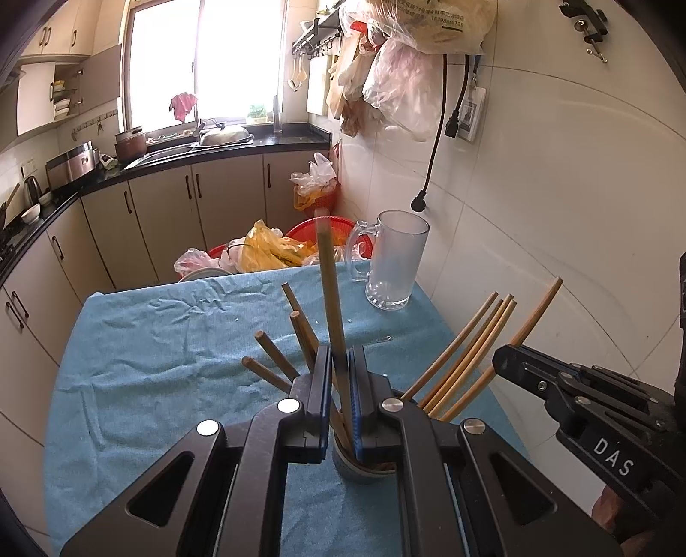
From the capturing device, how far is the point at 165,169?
39.19 inches

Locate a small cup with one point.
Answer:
(365, 465)

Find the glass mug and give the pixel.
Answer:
(397, 262)

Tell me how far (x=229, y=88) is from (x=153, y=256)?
1.181m

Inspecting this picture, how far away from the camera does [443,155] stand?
1.661ft

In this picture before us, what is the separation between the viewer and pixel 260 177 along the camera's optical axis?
3.972 feet

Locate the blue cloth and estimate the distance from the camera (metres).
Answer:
(163, 356), 0.322 metres

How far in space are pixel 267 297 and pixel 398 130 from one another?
575 millimetres

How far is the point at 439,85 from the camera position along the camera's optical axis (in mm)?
414

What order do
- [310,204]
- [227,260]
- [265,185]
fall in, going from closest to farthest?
[227,260]
[310,204]
[265,185]

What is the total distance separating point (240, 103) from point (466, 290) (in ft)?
5.759

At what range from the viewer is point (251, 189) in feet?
4.062

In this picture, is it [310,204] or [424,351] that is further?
[310,204]

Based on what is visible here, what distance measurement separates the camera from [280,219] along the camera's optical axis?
4.592ft

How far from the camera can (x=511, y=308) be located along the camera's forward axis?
0.532 feet

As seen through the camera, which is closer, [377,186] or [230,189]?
[377,186]

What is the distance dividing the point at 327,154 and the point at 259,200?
0.428 meters

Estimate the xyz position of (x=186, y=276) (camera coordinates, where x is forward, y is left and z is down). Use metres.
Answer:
(0.732, 0.487, -0.030)

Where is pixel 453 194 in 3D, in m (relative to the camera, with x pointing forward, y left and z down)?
(0.508, -0.242, -0.197)

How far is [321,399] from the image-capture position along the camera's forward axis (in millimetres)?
83
